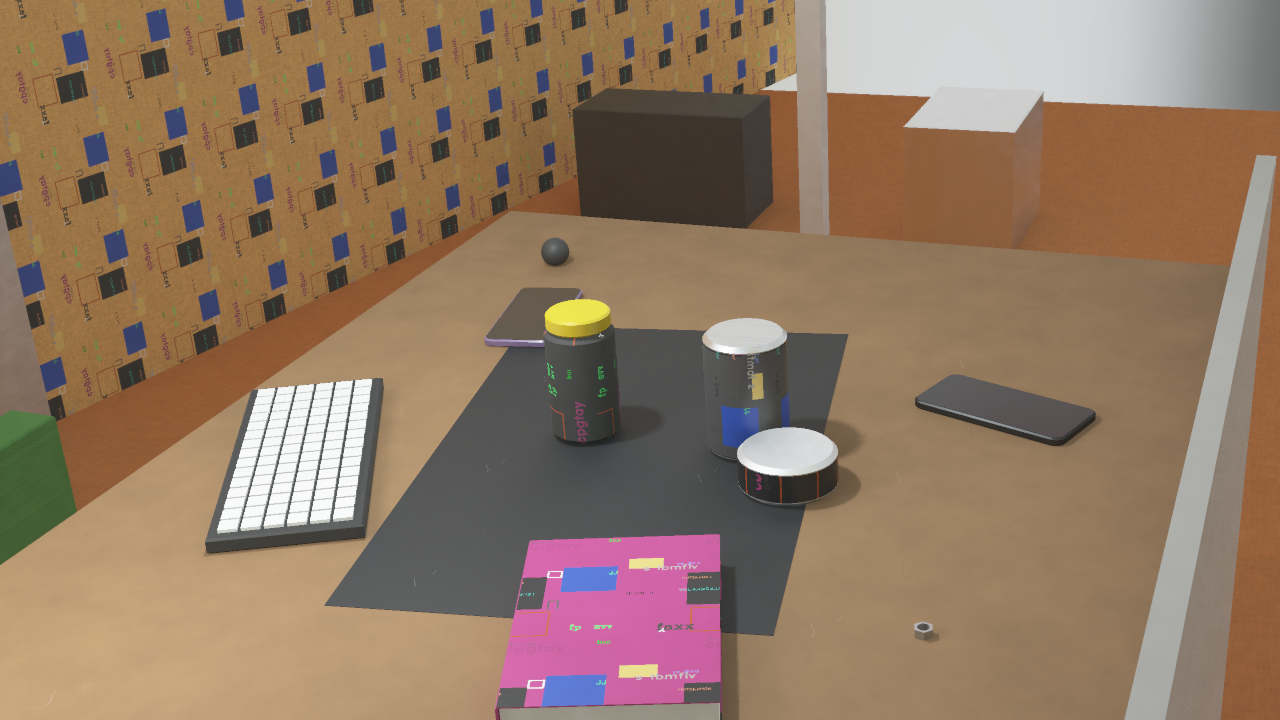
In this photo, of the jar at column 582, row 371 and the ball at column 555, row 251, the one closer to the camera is the jar.
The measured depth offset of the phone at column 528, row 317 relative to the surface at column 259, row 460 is 0.30 metres.
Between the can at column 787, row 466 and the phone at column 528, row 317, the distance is 0.49 metres.
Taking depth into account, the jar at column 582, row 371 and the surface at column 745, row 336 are 0.15 metres apart.
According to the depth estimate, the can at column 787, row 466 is 1.33 metres from the camera.
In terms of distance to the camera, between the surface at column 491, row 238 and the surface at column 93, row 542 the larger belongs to the surface at column 491, row 238.
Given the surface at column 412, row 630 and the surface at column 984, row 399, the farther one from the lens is the surface at column 984, row 399.
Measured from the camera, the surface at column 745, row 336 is 1.39 metres away.
